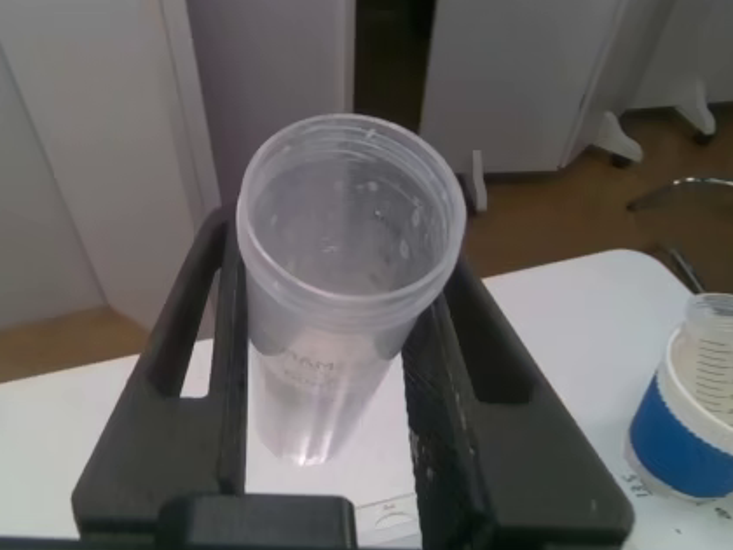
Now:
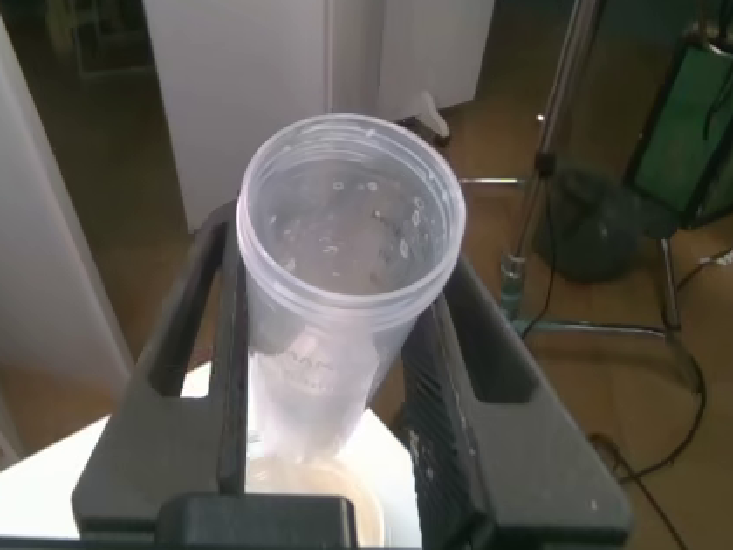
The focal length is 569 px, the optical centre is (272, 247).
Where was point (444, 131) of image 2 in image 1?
[709, 128]
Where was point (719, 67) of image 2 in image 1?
out of view
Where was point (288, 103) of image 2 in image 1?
[555, 66]
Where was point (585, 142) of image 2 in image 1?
out of view
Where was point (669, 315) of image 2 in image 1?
out of view
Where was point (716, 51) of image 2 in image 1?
out of view
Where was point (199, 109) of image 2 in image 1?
[465, 56]
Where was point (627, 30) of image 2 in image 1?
out of view
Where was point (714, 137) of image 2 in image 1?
out of view
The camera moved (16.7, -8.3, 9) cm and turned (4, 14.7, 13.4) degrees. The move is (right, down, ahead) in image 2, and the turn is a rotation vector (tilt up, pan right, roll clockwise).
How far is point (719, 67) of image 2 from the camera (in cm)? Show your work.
Same point in image 1: out of view, so can't triangulate
Depth by eye ≈ 124.8 cm
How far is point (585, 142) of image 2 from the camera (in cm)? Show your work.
Same point in image 1: out of view, so can't triangulate
Depth by eye ≈ 183.8 cm
